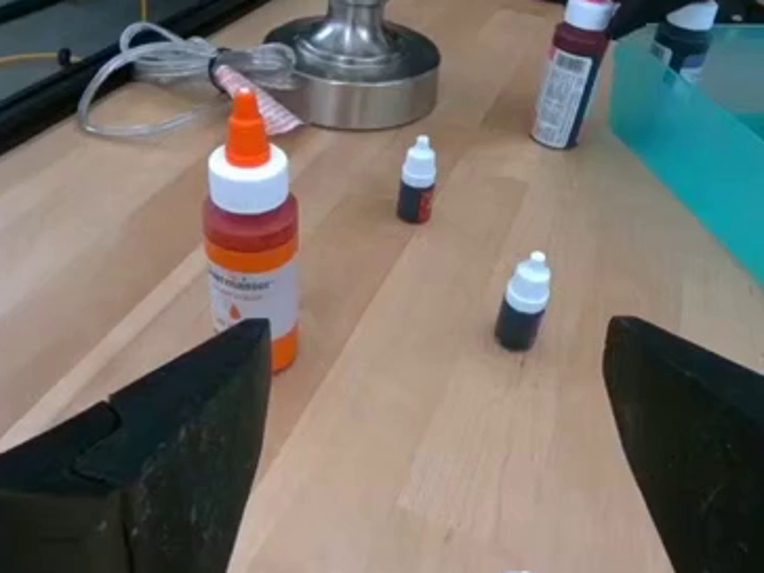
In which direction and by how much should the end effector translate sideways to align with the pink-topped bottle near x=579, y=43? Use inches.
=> 4.3 inches right
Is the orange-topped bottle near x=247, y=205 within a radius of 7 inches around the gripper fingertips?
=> Yep
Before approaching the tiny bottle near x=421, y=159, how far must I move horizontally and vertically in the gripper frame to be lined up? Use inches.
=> 0.4 inches right and 1.2 inches down
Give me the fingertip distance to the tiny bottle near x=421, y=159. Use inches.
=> 10.1 inches
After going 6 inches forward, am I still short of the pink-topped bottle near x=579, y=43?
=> Yep
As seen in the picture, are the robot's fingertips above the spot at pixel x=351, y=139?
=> Nope
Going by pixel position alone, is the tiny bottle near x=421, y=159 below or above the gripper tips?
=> Above
